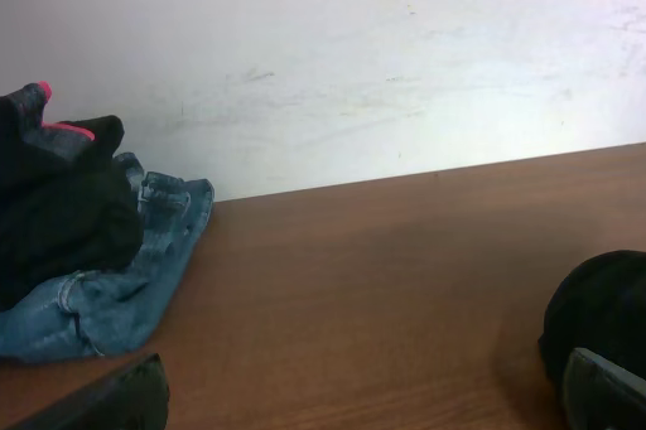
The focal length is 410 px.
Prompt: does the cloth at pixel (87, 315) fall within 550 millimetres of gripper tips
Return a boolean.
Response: true

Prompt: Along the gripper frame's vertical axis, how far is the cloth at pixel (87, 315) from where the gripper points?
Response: 134 millimetres down

